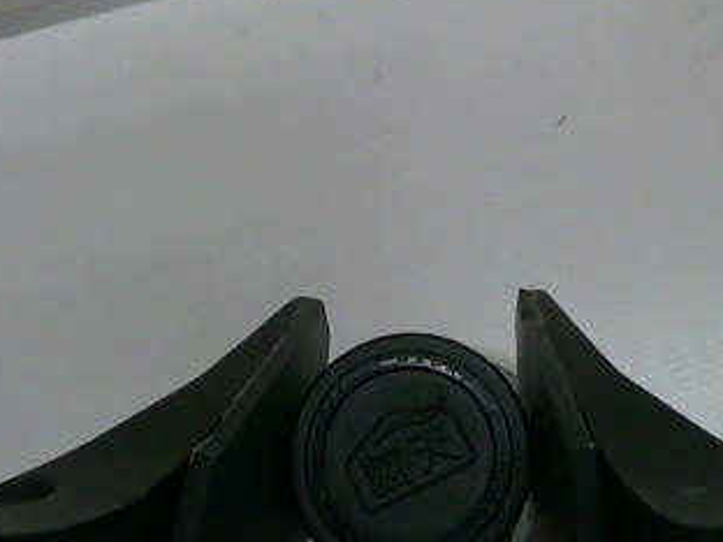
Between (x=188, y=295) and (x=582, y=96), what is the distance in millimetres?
218

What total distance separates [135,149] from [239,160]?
5.4 centimetres

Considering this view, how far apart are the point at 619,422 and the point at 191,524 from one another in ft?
0.137

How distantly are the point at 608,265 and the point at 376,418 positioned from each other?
0.324 metres

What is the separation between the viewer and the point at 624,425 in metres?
0.089

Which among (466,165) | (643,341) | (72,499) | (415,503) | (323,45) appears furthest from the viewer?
(323,45)

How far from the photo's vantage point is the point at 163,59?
489 millimetres

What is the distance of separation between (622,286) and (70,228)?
0.871 ft

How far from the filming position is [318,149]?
1.502 ft

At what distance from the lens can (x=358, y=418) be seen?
0.117 m

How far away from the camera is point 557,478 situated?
9.3 cm

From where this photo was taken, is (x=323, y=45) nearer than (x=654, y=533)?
No

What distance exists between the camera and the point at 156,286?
44.0cm

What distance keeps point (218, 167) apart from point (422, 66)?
117 millimetres

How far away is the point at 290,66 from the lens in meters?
0.479

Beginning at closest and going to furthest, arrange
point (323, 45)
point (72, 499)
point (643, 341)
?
point (72, 499)
point (643, 341)
point (323, 45)

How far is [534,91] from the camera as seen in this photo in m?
0.458

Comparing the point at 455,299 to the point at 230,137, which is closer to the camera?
the point at 455,299

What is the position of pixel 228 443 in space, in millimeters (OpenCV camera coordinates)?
(-12, 16, 90)

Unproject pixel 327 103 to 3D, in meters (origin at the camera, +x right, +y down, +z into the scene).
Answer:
(-0.017, -0.087, 0.468)

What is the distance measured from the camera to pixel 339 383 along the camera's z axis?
0.392ft

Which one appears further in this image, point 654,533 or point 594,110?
point 594,110

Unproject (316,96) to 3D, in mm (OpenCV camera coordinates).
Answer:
(-23, -90, 470)
